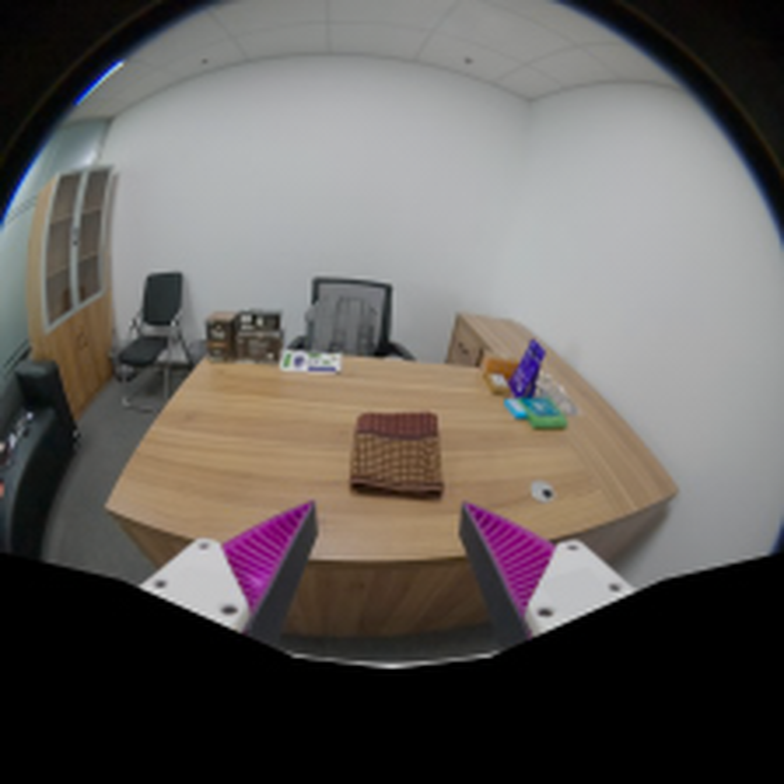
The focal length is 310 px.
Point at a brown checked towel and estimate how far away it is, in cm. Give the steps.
Position in the image: (397, 453)
Edges: (355, 455), (439, 455)
Span in the image = 439 - 355 = 84 px
Real span ≈ 17.1 cm
Depth = focal length × real span / span in the image = 310 × 17.1 / 84 = 63.1 cm
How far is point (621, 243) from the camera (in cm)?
97.4
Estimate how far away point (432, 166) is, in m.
1.56
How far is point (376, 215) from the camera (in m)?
1.71
